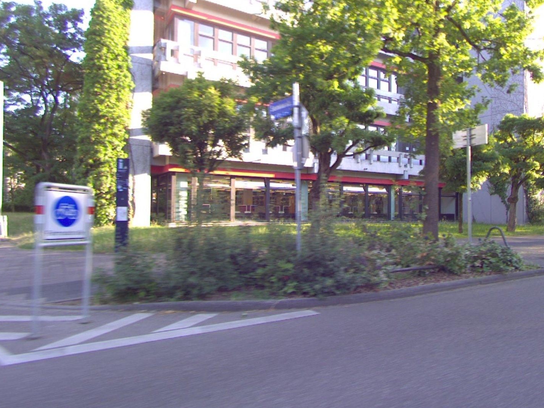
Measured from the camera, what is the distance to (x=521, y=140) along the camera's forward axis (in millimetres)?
21267

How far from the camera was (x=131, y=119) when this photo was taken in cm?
1968

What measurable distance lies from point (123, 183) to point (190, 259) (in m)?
6.75

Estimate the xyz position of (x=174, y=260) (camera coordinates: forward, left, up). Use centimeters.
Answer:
(626, 161, -90)

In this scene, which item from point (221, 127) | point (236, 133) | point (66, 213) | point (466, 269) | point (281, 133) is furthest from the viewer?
point (236, 133)

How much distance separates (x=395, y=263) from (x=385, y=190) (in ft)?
71.6

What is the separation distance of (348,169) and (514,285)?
66.1ft

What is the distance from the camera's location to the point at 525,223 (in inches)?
1008

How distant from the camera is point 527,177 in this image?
2615 centimetres

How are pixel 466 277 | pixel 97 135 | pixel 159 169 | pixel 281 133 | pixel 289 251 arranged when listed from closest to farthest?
1. pixel 289 251
2. pixel 466 277
3. pixel 281 133
4. pixel 97 135
5. pixel 159 169

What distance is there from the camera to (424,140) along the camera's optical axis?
9082mm

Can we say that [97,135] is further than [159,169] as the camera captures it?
No

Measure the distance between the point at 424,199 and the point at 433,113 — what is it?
1989mm

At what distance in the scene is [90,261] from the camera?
9.59 metres

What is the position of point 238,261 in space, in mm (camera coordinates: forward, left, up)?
(6864, 609, -1013)

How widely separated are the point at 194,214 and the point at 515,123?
21.3m

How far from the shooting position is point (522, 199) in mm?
27822

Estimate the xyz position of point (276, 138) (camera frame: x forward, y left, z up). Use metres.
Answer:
(13.02, -0.17, 2.19)

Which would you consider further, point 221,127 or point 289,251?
point 221,127

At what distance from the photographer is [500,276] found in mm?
7963

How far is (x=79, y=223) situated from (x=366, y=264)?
4.64m

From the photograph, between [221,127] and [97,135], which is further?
[97,135]

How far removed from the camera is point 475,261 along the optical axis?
845 centimetres
